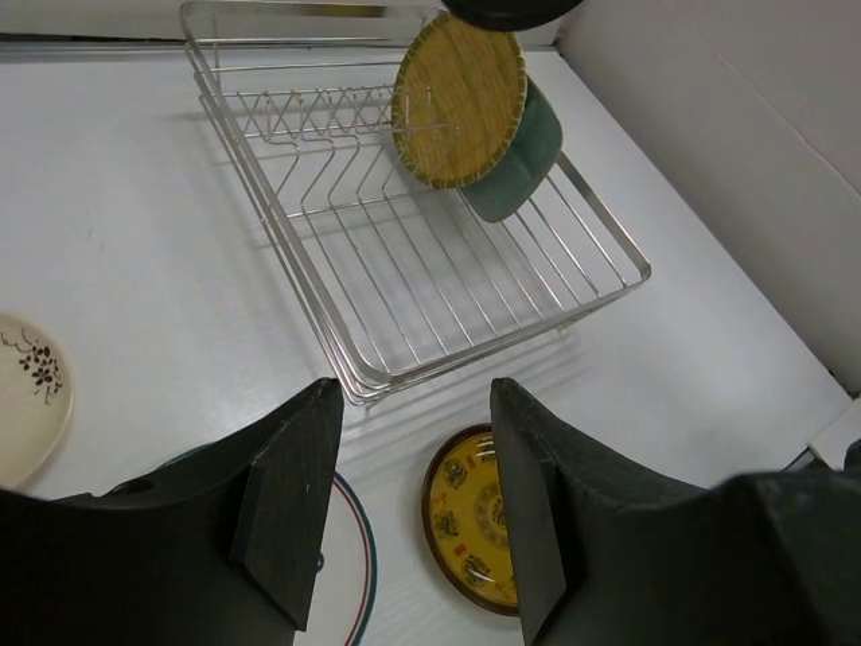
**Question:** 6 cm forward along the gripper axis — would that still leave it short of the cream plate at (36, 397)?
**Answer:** Yep.

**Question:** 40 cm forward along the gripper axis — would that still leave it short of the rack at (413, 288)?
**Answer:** Nope.

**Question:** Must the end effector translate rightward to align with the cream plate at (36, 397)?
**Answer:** Nope.

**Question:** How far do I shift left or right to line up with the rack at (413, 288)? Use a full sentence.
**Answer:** Centering the tool tip on the rack at (413, 288) calls for a sideways translation of 14 mm left.

